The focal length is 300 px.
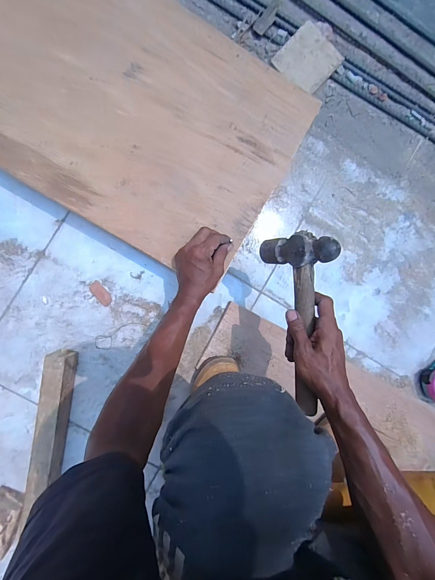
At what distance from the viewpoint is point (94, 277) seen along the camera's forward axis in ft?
1.870

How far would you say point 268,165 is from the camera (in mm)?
535

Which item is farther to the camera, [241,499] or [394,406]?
[394,406]

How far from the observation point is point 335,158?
632 mm

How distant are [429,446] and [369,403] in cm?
17.2

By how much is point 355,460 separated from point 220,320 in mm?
318

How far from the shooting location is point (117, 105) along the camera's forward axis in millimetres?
506

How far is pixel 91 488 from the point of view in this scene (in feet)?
0.846

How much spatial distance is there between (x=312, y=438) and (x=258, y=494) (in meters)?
0.052

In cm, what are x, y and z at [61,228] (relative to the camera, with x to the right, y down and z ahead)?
(-29.6, -11.7, 56.3)

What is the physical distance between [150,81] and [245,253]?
346mm

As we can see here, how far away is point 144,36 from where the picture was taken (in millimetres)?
513

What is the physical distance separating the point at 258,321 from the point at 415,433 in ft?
1.376

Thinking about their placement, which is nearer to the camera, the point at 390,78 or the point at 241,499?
the point at 241,499

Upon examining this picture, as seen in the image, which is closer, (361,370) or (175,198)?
(175,198)

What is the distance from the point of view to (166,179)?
51.6 cm

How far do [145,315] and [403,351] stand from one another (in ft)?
1.824

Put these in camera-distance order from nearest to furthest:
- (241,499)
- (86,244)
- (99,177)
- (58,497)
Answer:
(241,499) → (58,497) → (99,177) → (86,244)

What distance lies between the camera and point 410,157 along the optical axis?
0.647 m

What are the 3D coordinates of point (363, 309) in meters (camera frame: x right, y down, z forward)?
(0.313, 0.042, 0.634)

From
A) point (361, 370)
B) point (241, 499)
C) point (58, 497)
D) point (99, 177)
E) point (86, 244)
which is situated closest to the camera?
point (241, 499)

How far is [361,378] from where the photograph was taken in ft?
2.040

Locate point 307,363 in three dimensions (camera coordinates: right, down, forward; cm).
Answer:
(11.5, 9.4, 37.6)
